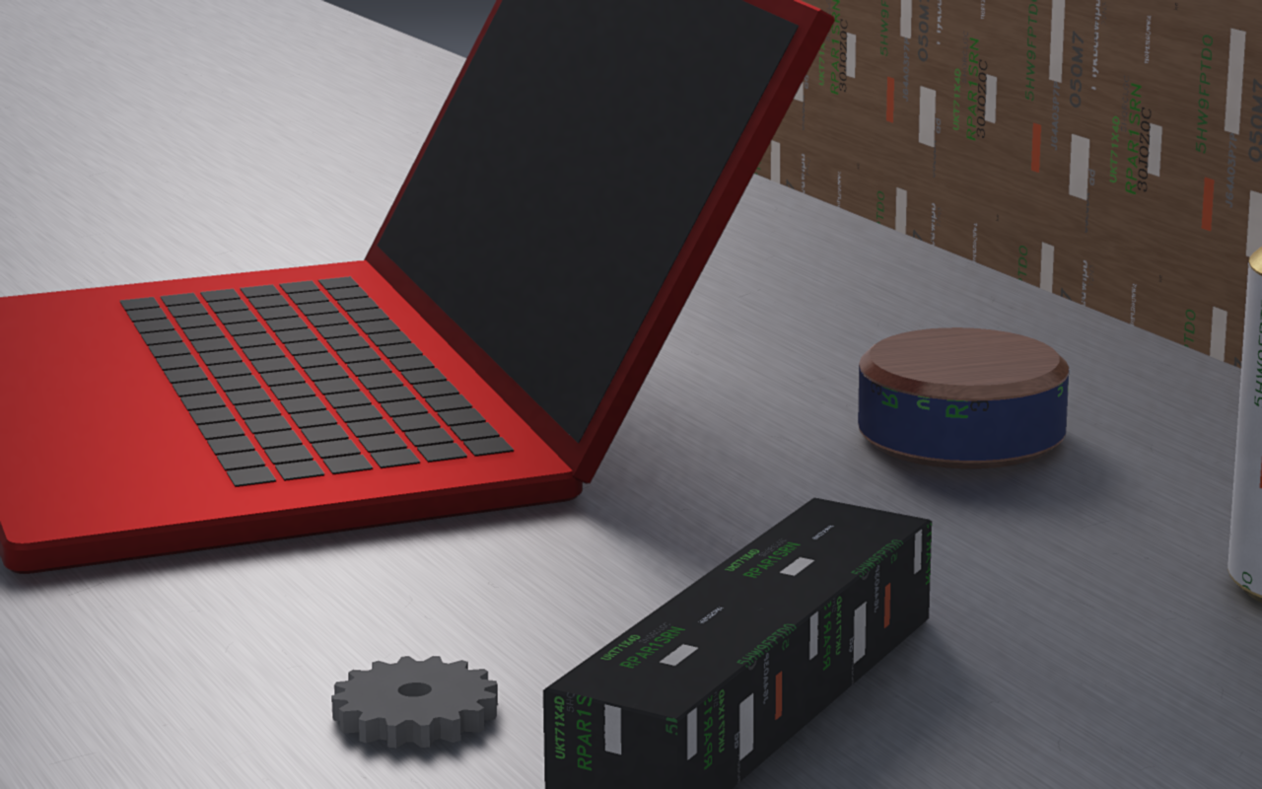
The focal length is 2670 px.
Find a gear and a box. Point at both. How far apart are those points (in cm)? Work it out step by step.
Gear: at (414, 701), depth ≈ 84.2 cm
Box: at (741, 654), depth ≈ 80.2 cm
Gap in the image plane ≈ 10.3 cm
Depth gap = 84.2 - 80.2 = 4.0 cm
Straight-line distance = √(gap in the image plane² + depth gap²) = √(10.3² + 4.0²) = 11.0 cm
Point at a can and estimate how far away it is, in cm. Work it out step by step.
Pixel: (962, 397)
Edges: (859, 395), (1067, 400)
Size in the image = √((1067 - 859)² + (400 - 395)²) = 208 px
Actual size ≈ 8.3 cm
Distance from the camera = focal length · actual size / size in the image = 2670 · 8.3 / 208 = 106.5 cm
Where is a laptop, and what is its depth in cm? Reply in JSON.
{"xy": [436, 318], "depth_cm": 120.6}
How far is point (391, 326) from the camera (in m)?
1.20
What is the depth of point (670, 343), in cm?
122.0
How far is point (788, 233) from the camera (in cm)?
140.1
